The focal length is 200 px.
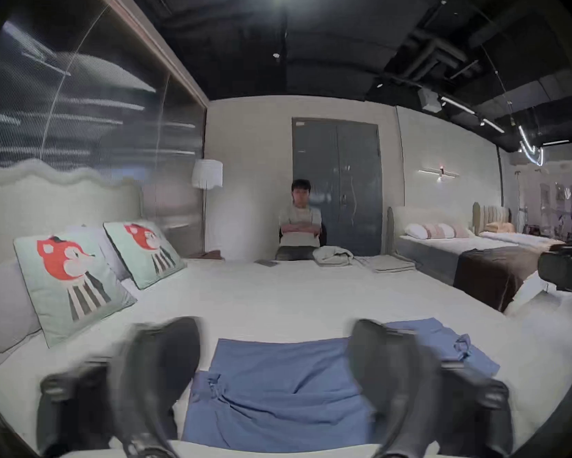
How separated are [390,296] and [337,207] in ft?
7.450

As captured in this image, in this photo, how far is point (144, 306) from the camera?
0.562 metres

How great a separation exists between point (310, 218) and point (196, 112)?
7.486 feet

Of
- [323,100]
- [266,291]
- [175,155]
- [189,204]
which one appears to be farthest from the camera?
[323,100]

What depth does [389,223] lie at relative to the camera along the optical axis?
2.824 meters

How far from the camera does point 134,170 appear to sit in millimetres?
1247

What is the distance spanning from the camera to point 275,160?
108.59 inches

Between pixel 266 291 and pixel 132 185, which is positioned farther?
pixel 132 185

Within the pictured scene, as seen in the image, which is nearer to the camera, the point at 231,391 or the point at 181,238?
the point at 231,391

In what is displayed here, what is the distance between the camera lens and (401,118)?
272.1cm

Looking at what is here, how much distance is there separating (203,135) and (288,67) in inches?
64.13

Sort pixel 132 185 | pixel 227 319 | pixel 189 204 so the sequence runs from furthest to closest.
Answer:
1. pixel 189 204
2. pixel 132 185
3. pixel 227 319

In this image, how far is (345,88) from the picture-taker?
242.9 centimetres

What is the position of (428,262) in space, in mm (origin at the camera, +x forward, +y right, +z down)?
(1864, 1665, 375)

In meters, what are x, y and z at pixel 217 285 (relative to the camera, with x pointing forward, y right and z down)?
(0.840, -0.316, 0.261)

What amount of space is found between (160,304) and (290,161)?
8.453 feet

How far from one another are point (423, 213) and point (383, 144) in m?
1.284

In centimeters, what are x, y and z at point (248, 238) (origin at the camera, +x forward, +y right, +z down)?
(278.7, -54.1, 13.1)

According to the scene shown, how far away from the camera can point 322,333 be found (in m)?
0.486

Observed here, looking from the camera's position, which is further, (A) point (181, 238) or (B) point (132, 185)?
(A) point (181, 238)

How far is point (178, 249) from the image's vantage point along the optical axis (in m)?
2.016

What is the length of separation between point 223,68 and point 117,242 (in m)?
3.472

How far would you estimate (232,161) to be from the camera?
272.6 cm
